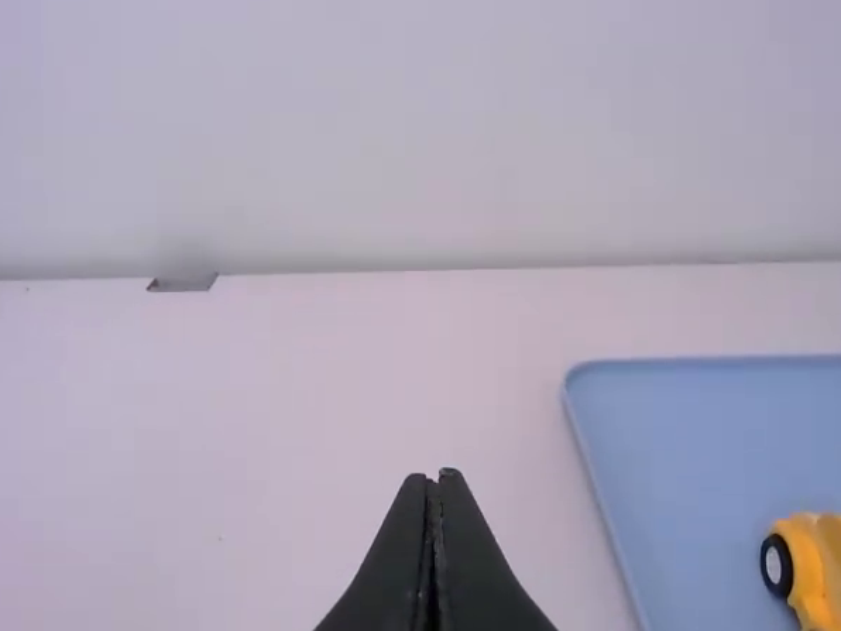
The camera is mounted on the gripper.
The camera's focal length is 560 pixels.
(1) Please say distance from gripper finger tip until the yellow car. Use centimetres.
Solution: 26.2 centimetres
